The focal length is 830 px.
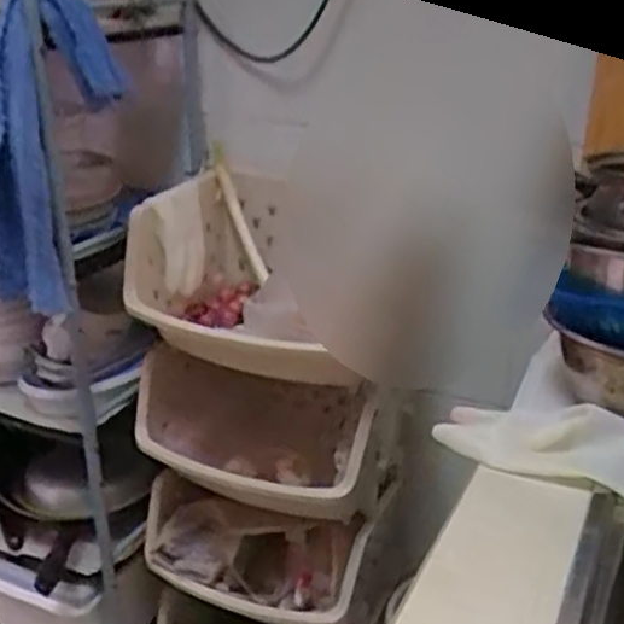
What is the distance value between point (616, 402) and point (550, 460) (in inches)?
3.81

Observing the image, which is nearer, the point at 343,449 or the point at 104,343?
the point at 343,449

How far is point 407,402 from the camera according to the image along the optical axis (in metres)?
1.185

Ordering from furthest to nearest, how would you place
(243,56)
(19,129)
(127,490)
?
(243,56) > (127,490) > (19,129)

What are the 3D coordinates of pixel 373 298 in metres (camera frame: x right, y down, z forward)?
(0.091, -0.019, 1.221)

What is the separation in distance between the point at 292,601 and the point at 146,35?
3.112ft

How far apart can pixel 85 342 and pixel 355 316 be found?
43.5 cm

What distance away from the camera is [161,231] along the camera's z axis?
1.282 m

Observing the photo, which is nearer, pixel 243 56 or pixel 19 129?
pixel 19 129

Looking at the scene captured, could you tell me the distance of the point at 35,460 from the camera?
4.472 feet

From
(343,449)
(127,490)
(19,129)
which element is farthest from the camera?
(127,490)

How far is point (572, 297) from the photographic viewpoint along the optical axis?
0.734 meters

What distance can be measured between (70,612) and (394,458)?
1.934 feet

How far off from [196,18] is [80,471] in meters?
0.756

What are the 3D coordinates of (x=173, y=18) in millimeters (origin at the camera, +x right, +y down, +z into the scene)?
(-226, -478, 1370)

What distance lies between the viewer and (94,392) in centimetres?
129.6

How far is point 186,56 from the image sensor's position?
139.0cm

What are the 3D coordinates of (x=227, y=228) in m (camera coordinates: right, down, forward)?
(-0.140, -0.138, 1.389)

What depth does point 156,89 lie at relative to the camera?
140.2 cm

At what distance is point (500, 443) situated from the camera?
2.541 feet

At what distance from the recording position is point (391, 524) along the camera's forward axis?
1328 millimetres

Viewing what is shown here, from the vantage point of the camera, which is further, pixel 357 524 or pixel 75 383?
pixel 75 383

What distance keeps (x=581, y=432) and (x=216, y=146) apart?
3.128ft
